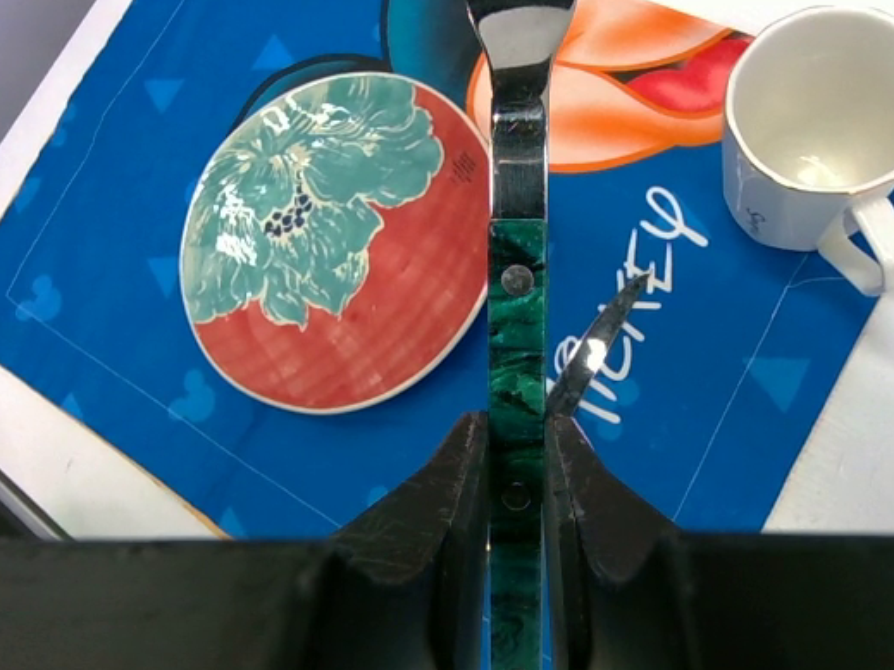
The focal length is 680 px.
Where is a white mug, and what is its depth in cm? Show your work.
Position in the image: (838, 93)
Endpoints: (810, 251), (853, 8)
Apparent size = √((853 − 810)² + (251 − 8)²) = 247 px
True size ≈ 10.8 cm
Depth = focal length × true size / apparent size = 680 × 10.8 / 247 = 29.7 cm
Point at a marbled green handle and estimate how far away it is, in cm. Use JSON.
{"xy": [515, 283], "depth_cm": 13.8}
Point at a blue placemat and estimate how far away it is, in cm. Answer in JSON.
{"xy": [703, 405], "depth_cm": 36.5}
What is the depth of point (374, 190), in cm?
43.0
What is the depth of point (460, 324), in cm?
38.1
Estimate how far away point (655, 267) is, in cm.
38.7
